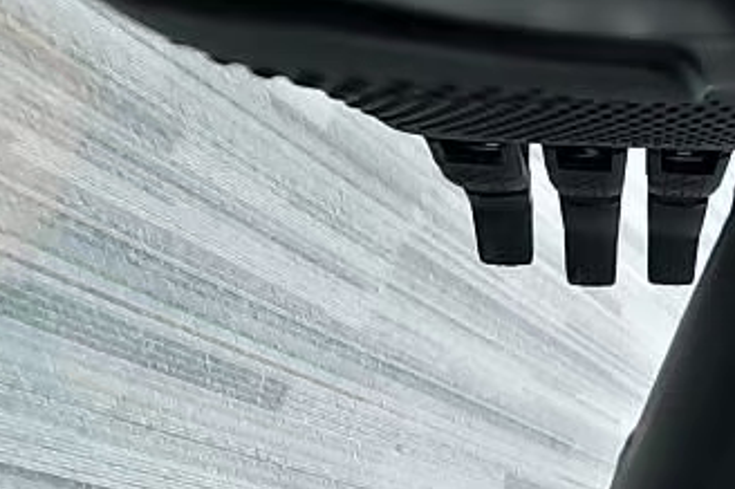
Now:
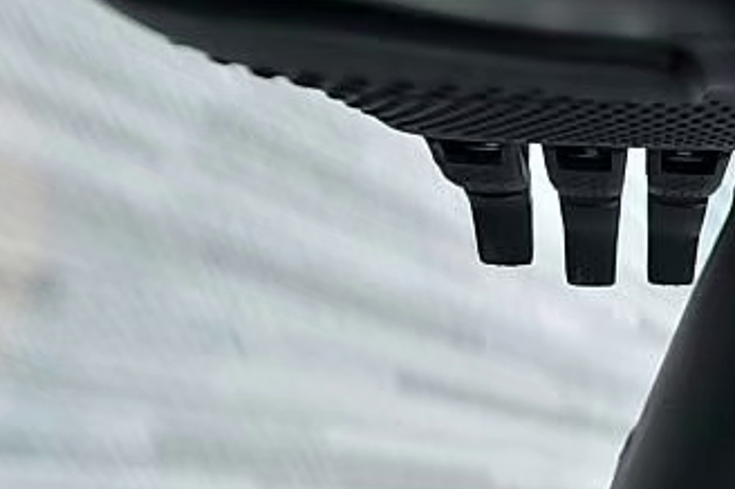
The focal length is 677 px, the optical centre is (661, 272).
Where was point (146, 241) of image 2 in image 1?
[348, 361]
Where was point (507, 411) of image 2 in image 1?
out of view
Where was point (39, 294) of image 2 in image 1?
[270, 404]
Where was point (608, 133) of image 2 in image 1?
on the gripper
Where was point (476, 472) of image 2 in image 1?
out of view
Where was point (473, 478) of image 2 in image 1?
out of view
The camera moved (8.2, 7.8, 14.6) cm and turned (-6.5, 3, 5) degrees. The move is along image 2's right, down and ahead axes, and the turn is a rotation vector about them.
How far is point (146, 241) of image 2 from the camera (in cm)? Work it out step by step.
Match in image 1: (348, 361)
Lens distortion: small
Without the rotation = (348, 361) rotated by (6.5, -3, -5) degrees = (313, 314)
Disparity in x = 313 - 146 = 167 px
Pixels from centre = 313 - 661 = -348 px
Depth = (focal length * move right - pixels from centre * move ahead) / disparity = (677 * 8.2 - (-348) * 14.6) / 167 = (5551.4 - (-5080.8)) / 167 = 10632.2 / 167 = 63.7 cm
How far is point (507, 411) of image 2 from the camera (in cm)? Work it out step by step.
Match in image 1: out of view, so can't triangulate
Depth ≈ 106.1 cm
